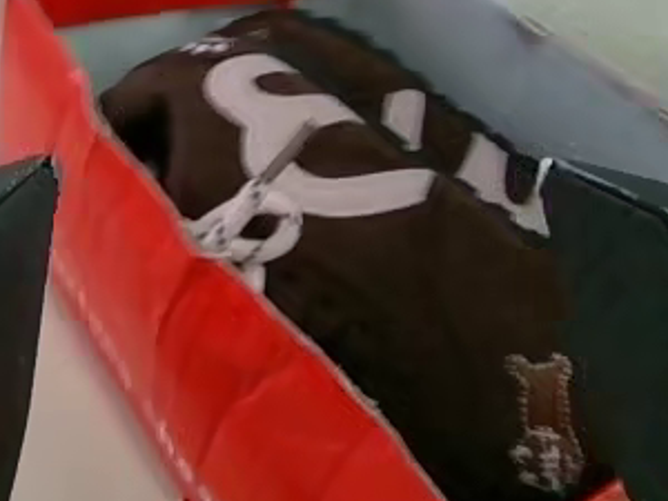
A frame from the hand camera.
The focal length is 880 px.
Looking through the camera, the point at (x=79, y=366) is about 241 millimetres away.
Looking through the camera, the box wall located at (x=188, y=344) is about 187 millimetres away.
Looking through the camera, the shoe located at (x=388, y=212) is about 215 millimetres away.
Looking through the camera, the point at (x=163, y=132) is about 238 millimetres away.
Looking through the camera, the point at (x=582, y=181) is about 98 millimetres away.
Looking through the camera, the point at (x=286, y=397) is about 169 millimetres away.
